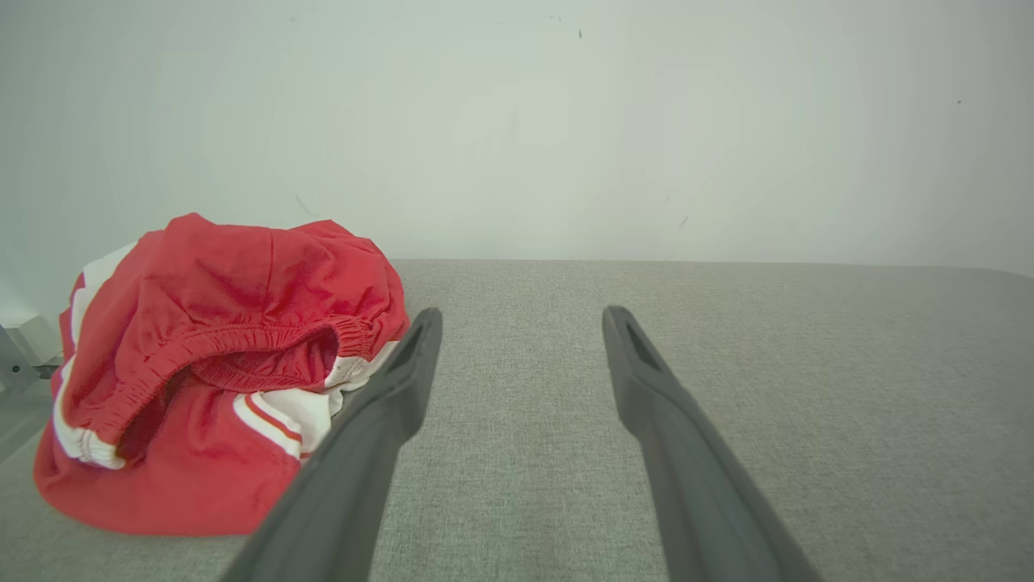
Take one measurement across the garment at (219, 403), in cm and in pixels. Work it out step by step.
Physical size: about 18.0 cm
Endpoints: (198, 534), (249, 227)
Apparent size = sqrt((249 - 198)^2 + (534 - 227)^2) = 311 px
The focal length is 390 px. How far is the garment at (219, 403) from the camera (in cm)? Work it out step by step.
Distance = focal length * physical size / apparent size = 390 * 18.0 / 311 = 22.6 cm
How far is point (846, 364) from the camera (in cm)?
29.1
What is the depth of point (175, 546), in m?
0.183
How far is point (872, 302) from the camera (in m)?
0.375
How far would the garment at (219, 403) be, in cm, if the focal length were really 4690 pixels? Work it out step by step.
Distance = focal length * physical size / apparent size = 4690 * 18.0 / 311 = 271.4 cm
